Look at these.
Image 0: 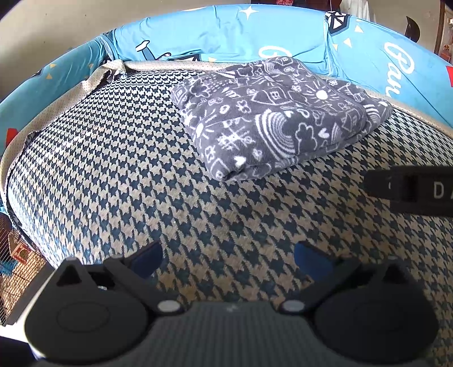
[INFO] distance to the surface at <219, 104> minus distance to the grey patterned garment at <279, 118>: 3 centimeters
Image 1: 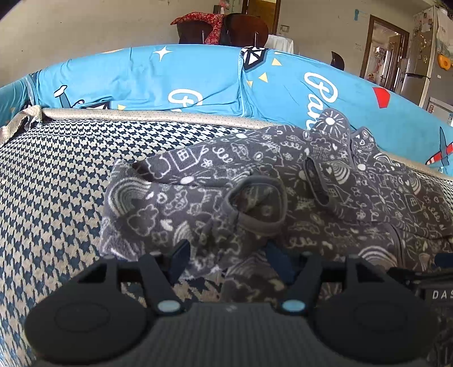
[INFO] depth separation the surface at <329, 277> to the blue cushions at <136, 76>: 31 centimeters
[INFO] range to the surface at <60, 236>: 17 centimeters
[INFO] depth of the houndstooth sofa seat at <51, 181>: 24 centimeters
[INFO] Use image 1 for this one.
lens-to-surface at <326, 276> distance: 8 centimeters
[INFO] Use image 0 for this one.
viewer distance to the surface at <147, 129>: 33 centimeters
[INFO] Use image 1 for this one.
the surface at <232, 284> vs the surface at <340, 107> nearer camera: the surface at <232, 284>
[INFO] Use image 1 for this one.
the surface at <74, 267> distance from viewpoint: 15 centimeters
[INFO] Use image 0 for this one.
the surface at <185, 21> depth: 41 centimeters
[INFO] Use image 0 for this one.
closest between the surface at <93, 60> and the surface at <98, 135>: the surface at <98, 135>
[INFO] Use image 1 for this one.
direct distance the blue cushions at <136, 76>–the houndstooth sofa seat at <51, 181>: 31 centimeters
